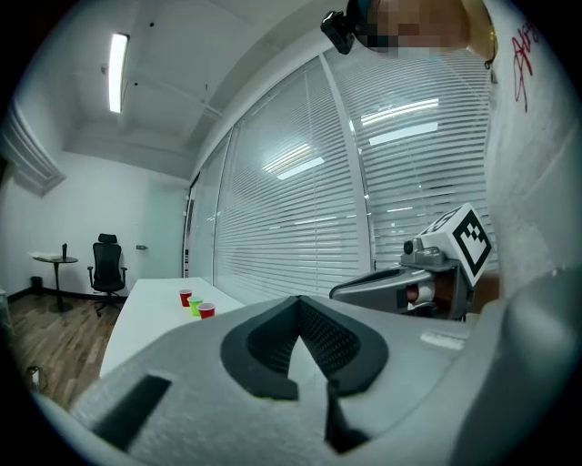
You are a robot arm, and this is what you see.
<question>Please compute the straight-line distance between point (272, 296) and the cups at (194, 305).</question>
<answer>It comes to 36.4 cm.</answer>
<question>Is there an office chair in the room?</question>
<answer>Yes, a black one.</answer>
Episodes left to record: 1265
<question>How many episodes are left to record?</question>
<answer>1265 episodes.</answer>
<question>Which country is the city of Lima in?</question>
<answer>Lima is in Peru.</answer>
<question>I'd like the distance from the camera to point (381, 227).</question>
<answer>About 39.1 cm from the camera.</answer>
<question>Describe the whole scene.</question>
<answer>A wide fisheye view looks past dark gripper jaws along a white table in a bright room. Large windows with blinds line one side, and a chair and a small round table stand at the far end. Part of a person and a device with a black-and-white marker are on the right.</answer>
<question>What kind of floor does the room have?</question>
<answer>The room has a brown wood-look floor.</answer>
